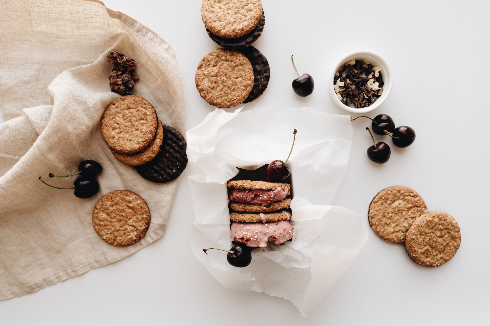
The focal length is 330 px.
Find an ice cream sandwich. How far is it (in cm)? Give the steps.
Position in the image: (258, 196)
Edges: (228, 194), (290, 197)
Size in the image = √((290 - 228)² + (197 - 194)²) = 62 px
Actual size ≈ 6.5 cm
Distance = focal length × actual size / size in the image = 330 × 6.5 / 62 = 34.6 cm
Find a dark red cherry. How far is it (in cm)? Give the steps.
Position in the image: (81, 186)
Edges: (39, 179), (99, 187)
Size in the image = √((99 - 39)² + (187 - 179)²) = 61 px
Actual size ≈ 7.1 cm
Distance = focal length × actual size / size in the image = 330 × 7.1 / 61 = 38.4 cm
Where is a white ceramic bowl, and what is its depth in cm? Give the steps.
Position in the image: (374, 63)
Edges: (340, 107), (382, 57)
Size in the image = √((382 - 340)² + (107 - 57)²) = 65 px
Actual size ≈ 7.6 cm
Distance = focal length × actual size / size in the image = 330 × 7.6 / 65 = 38.6 cm
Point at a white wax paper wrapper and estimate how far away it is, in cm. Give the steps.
Position in the image: (307, 205)
Edges: (240, 109), (313, 307)
Size in the image = √((313 - 240)² + (307 - 109)²) = 211 px
Actual size ≈ 23.8 cm
Distance = focal length × actual size / size in the image = 330 × 23.8 / 211 = 37.2 cm
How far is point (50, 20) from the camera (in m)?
0.38
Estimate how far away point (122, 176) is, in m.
0.41
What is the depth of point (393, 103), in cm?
41.5
